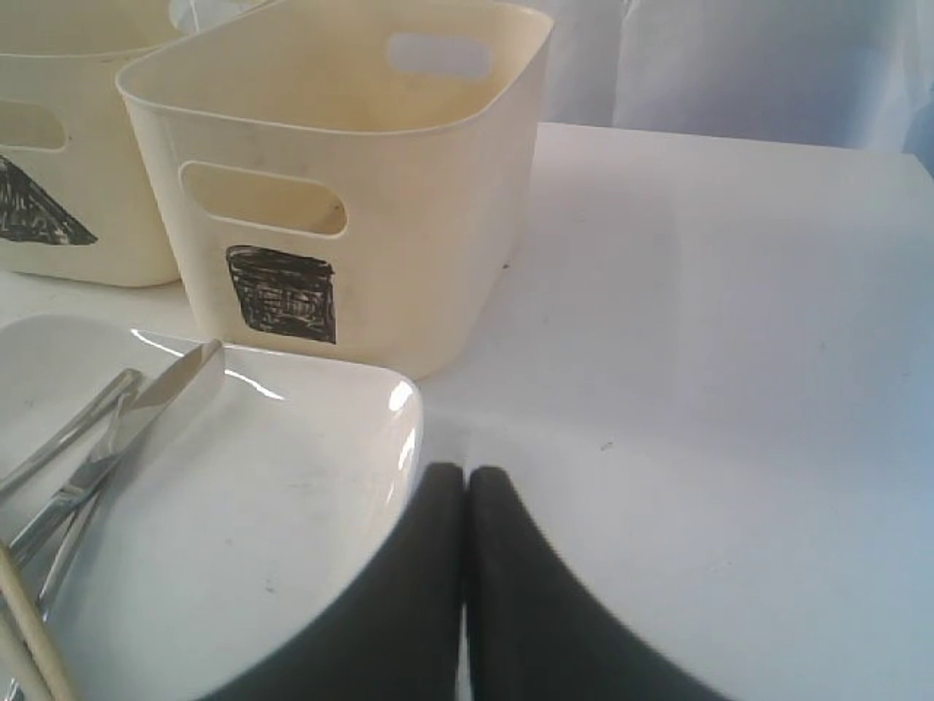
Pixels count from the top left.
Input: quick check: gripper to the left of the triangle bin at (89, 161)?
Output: no
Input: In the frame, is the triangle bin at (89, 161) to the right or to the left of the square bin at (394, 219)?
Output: left
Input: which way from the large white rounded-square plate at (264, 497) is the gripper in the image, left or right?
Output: right
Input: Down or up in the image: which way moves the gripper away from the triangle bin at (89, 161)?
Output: down
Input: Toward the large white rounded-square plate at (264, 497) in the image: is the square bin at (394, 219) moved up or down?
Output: down
